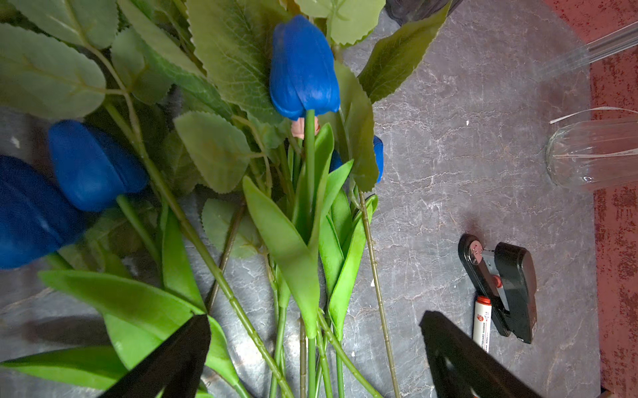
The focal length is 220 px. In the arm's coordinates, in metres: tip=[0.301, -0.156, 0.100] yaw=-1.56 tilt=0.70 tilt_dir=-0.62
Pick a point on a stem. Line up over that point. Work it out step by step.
Stem: at (362, 199)
Going straight down, the gripper lands at: (269, 278)
Error right in the image ≈ 0.074 m
Error up in the image ≈ 0.055 m
Image right, in the arm's axes = (cos(yaw), sin(yaw)) = (cos(-1.56), sin(-1.56)) = (0.011, -1.000)
Image up, in the arm's axes = (-sin(yaw), cos(yaw)) = (1.000, 0.011)
Move = error right * image right + error up * image up = 0.074 * (0.011, -1.000) + 0.055 * (1.000, 0.011) = (0.056, -0.073) m
Goal = tip + move = (0.301, -0.156) + (0.056, -0.073) = (0.357, -0.229) m
Length of the move = sqrt(0.056^2 + (-0.073)^2) = 0.092 m
Lined up to begin with (within 0.02 m)? 0.092 >= 0.02, so no
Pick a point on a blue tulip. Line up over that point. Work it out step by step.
Blue tulip: at (304, 85)
Going straight down, the gripper lands at: (269, 278)
Error right in the image ≈ -0.007 m (as if seen from straight overhead; perspective puts the point's pixel right of the landing spot)
Error up in the image ≈ 0.096 m
Image right, in the arm's axes = (cos(yaw), sin(yaw)) = (cos(-1.56), sin(-1.56)) = (0.011, -1.000)
Image up, in the arm's axes = (-sin(yaw), cos(yaw)) = (1.000, 0.011)
Move = error right * image right + error up * image up = -0.007 * (0.011, -1.000) + 0.096 * (1.000, 0.011) = (0.096, 0.008) m
Goal = tip + move = (0.301, -0.156) + (0.096, 0.008) = (0.397, -0.148) m
Length of the move = sqrt(0.096^2 + 0.008^2) = 0.096 m
Lined up to begin with (within 0.02 m)? 0.096 >= 0.02, so no
